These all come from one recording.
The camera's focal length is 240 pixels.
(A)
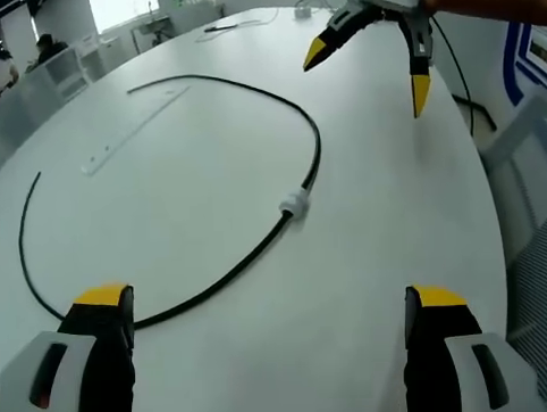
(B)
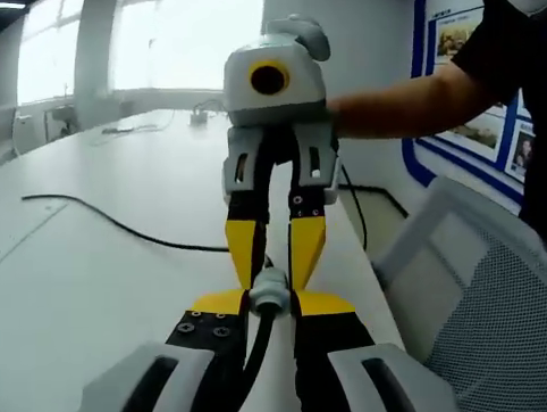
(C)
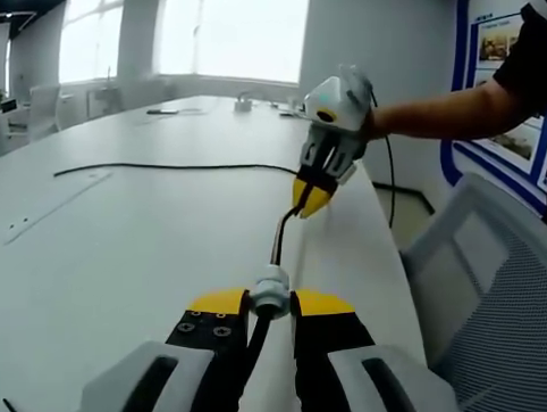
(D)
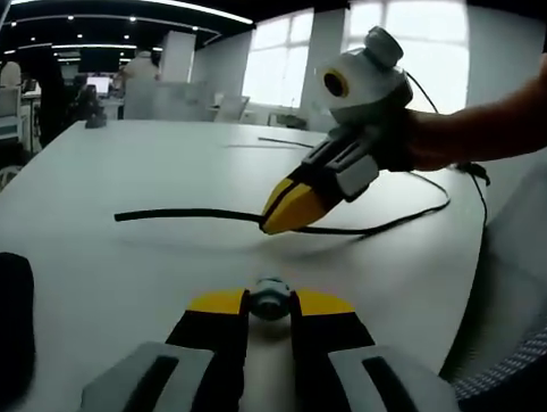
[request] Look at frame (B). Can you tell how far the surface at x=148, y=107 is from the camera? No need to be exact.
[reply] 223 cm
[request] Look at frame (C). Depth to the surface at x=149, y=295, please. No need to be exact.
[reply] 22 cm
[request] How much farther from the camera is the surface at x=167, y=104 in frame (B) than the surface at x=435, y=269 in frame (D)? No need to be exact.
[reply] 202 cm
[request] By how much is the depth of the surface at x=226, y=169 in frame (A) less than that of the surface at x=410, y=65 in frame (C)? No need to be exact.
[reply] 143 cm
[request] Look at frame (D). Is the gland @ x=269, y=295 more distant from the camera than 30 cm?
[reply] nope
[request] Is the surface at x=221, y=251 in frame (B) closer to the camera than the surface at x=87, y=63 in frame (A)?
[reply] yep
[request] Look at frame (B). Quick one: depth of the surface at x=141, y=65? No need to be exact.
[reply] 202 cm
